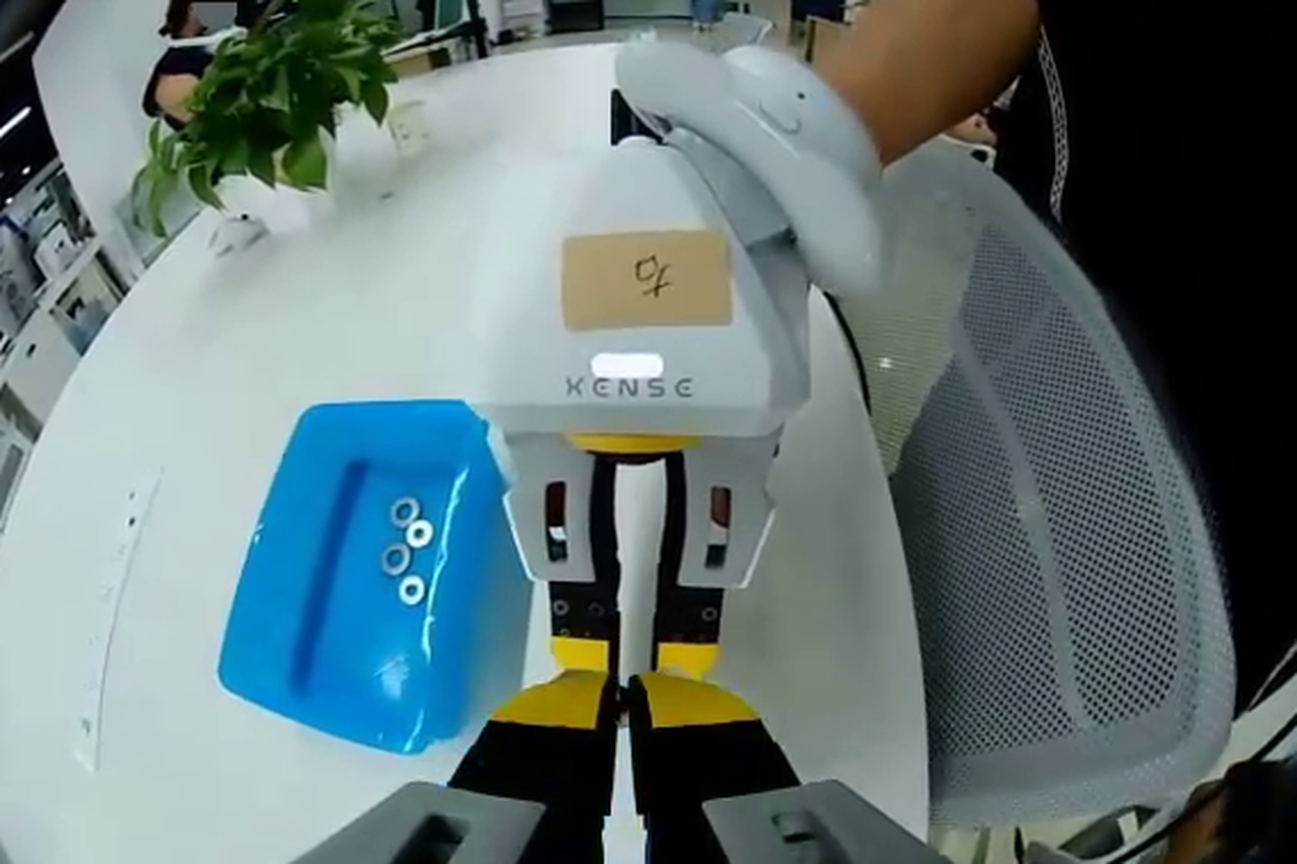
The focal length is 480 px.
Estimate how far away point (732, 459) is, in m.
0.14
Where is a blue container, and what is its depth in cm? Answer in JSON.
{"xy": [324, 648], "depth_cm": 20.9}
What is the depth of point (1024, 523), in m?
0.19
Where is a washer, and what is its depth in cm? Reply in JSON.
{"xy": [406, 509], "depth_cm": 25.6}
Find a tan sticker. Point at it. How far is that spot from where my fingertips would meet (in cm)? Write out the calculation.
Where the fingertips would meet: at (635, 680), depth ≈ 11.6 cm
Tan sticker: at (669, 276), depth ≈ 7.0 cm
Forward = object depth − fingertip depth = 7.0 − 11.6 = -4.6 cm
Right of the fingertips ≈ 0.4 cm
Down from the fingertips ≈ -8.6 cm
Straight-line distance = √(forward² + right² + down²) = √((-4.6)² + 0.4² + (-8.6)²) = 9.8 cm
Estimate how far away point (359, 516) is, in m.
0.25
